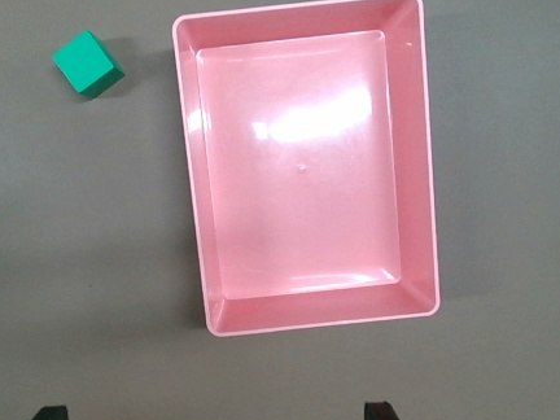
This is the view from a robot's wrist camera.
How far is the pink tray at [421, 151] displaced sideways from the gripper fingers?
Probably 19 cm right.
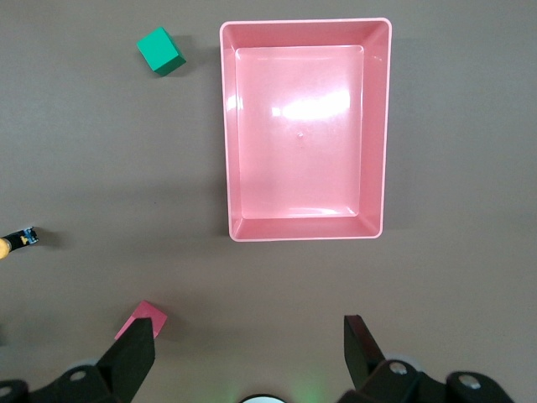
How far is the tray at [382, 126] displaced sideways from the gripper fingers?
Probably 18 cm right.
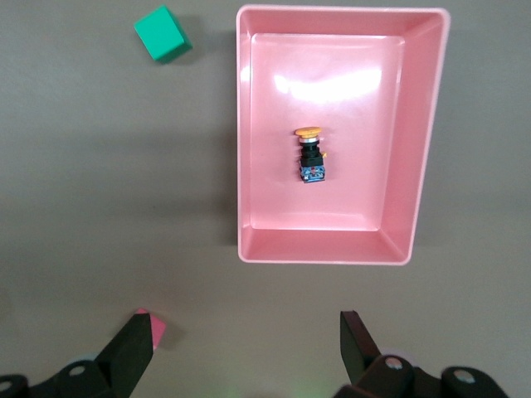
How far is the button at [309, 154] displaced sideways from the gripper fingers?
Probably 8 cm right.
